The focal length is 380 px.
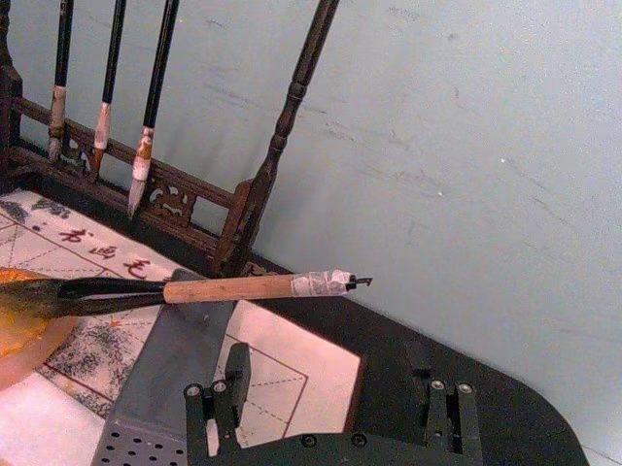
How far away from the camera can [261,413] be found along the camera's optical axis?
27.5 cm

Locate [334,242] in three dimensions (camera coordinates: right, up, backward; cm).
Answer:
(2.9, -1.0, -43.5)

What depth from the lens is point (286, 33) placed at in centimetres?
37.1

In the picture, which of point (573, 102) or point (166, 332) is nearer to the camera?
point (166, 332)

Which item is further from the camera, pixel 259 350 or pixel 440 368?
pixel 440 368

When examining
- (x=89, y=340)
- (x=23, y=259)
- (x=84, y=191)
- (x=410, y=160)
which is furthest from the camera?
(x=410, y=160)

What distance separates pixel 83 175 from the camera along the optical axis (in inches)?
13.47

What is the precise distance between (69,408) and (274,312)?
187 mm

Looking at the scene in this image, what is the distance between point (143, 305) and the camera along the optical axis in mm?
242

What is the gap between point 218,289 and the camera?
227mm

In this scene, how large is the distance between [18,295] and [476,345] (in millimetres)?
432

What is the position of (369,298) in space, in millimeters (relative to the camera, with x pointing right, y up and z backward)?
(71, -76, -447)

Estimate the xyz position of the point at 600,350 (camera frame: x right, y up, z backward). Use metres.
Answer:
(0.307, -0.124, -0.399)

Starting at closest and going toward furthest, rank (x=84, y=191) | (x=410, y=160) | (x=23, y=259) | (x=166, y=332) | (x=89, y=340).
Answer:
1. (x=166, y=332)
2. (x=89, y=340)
3. (x=23, y=259)
4. (x=84, y=191)
5. (x=410, y=160)

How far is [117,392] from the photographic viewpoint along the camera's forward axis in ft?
0.811

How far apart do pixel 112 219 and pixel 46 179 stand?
9.9cm

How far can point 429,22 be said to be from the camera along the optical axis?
33.5 cm

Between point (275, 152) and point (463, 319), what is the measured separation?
11.30 inches

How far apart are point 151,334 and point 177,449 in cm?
6.8

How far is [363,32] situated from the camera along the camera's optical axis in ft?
1.154

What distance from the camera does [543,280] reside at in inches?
15.28

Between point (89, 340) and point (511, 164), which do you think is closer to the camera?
point (89, 340)

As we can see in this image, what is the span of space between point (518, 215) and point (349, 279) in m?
0.245
